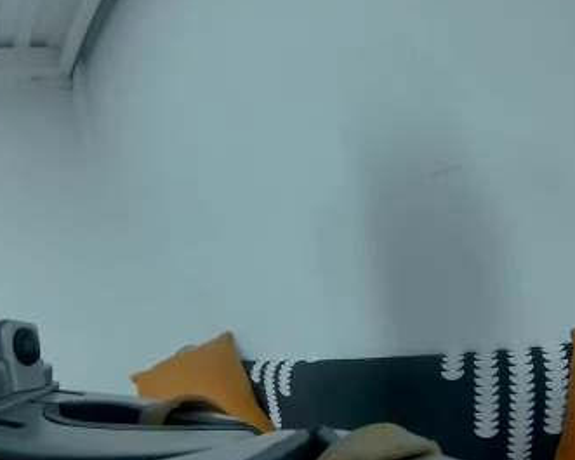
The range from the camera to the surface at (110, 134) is 145.0 cm.
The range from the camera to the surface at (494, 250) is 43.2 cm.
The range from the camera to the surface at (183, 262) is 107.0 cm.
